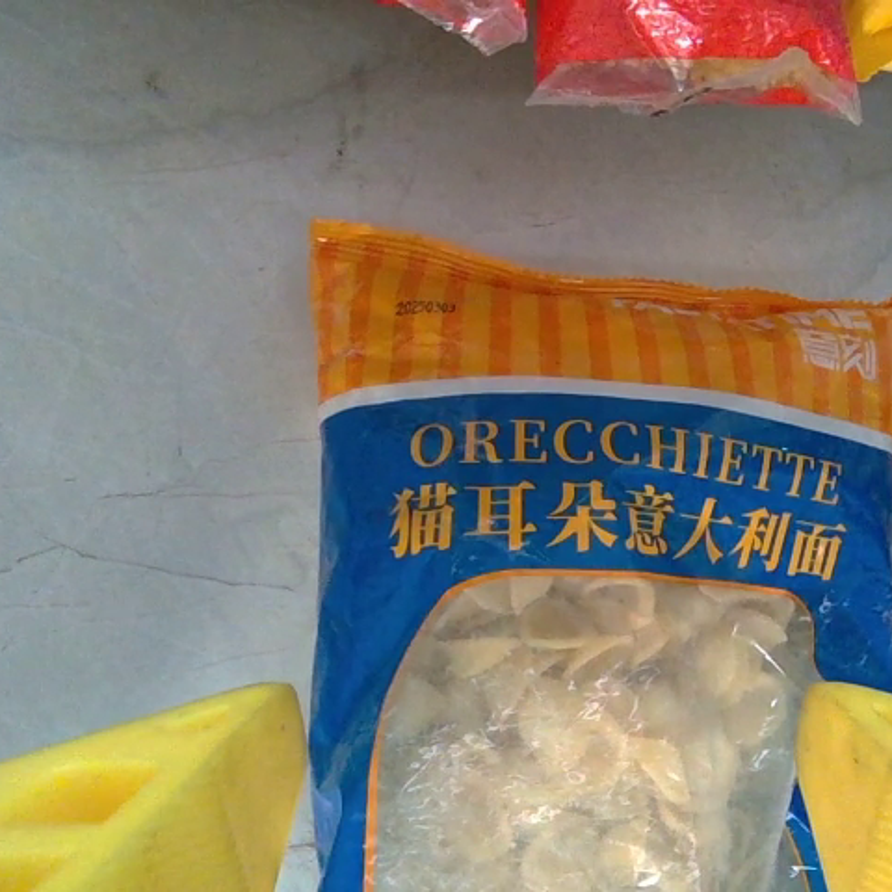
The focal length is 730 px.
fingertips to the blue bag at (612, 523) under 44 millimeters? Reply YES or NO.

NO

